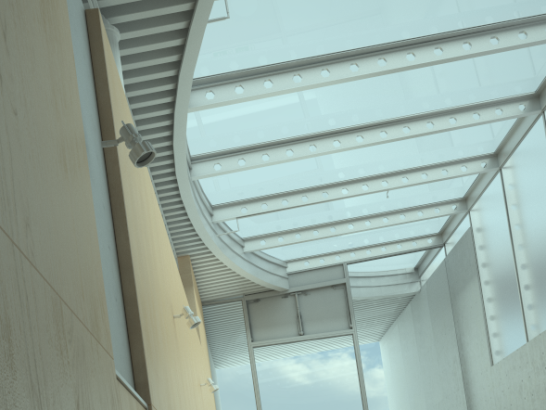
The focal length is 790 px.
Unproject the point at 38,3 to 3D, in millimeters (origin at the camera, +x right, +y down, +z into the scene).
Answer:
(-706, -567, 2733)

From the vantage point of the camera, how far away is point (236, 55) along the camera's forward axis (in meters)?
8.61

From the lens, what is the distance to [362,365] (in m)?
14.7

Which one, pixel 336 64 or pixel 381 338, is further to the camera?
pixel 381 338

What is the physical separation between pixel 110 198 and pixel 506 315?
9384mm

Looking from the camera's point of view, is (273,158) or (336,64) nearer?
(336,64)

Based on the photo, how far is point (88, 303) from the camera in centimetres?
257

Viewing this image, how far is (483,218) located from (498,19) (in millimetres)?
4797

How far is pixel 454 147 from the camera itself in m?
12.0

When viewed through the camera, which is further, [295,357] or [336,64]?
[295,357]

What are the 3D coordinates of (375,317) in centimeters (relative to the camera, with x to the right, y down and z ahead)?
(194, 203, 1508)

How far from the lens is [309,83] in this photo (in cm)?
898

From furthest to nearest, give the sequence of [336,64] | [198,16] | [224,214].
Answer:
[224,214] → [336,64] → [198,16]

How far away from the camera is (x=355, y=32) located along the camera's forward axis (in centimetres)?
872

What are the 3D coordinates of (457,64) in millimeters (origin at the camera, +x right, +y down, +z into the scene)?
(2055, -1461, 9790)

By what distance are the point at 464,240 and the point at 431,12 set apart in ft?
20.6

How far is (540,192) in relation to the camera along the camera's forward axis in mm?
10966

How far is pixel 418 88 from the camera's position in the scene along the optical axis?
10111mm

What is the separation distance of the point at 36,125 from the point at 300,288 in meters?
13.1

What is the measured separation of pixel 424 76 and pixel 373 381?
6.55m

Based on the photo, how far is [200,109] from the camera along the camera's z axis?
8.90 m

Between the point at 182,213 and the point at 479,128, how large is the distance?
4168mm

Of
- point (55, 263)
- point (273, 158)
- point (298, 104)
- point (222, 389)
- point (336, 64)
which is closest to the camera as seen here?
point (55, 263)
